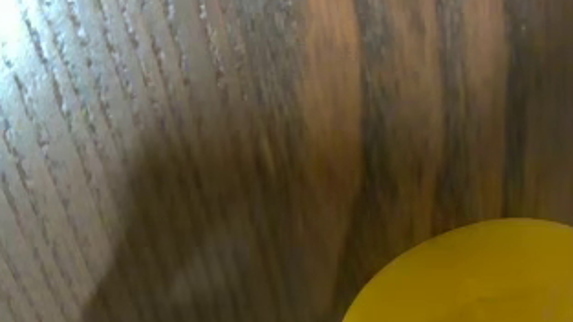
* **real distance the surface at 354,266 to the surface at 158,299:** 3.4 cm
* **camera range to the surface at 310,48:** 8.6 cm
* **the surface at 158,299 depth from viewpoint:** 10.0 cm
* **distance from the surface at 467,83 to the surface at 88,193:** 5.9 cm
* **camera range to the surface at 10,271:** 9.6 cm
